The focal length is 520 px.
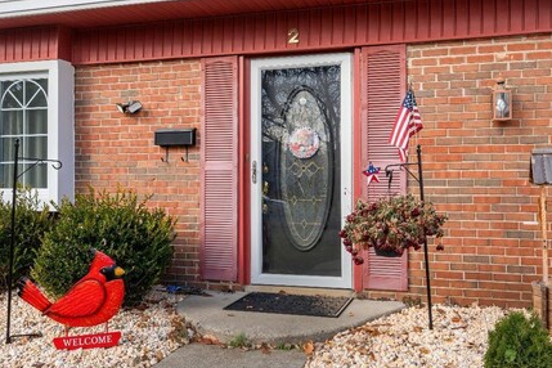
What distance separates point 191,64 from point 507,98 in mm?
2946

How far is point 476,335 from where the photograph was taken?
11.8 ft

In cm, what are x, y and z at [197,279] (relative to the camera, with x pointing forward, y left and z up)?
(515, 76, -94)

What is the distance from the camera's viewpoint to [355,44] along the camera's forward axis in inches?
179

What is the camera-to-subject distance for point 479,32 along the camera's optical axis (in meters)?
4.22

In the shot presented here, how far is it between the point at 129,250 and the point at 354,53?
2.57 m

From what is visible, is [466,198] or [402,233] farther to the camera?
[466,198]

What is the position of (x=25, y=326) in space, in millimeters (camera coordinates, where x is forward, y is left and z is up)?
(4118, 1922, -1089)

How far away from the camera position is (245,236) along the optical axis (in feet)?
16.4

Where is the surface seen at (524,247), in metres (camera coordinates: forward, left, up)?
(4.17, -2.04, -0.52)

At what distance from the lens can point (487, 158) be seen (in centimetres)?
424

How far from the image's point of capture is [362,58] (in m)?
4.56

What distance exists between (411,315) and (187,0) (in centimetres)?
328

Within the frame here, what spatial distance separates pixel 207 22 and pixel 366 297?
2.99 m

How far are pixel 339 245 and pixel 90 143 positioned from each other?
2.81 m

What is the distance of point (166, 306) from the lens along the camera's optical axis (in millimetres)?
4519

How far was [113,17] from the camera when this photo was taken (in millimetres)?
5094

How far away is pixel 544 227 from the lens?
350cm

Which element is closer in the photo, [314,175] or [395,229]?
[395,229]

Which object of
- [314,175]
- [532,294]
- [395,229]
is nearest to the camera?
[395,229]

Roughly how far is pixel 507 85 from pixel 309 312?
2.47 m

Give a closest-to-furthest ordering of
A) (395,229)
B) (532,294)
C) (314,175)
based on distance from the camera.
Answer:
1. (395,229)
2. (532,294)
3. (314,175)

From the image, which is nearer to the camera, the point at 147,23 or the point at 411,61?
the point at 411,61
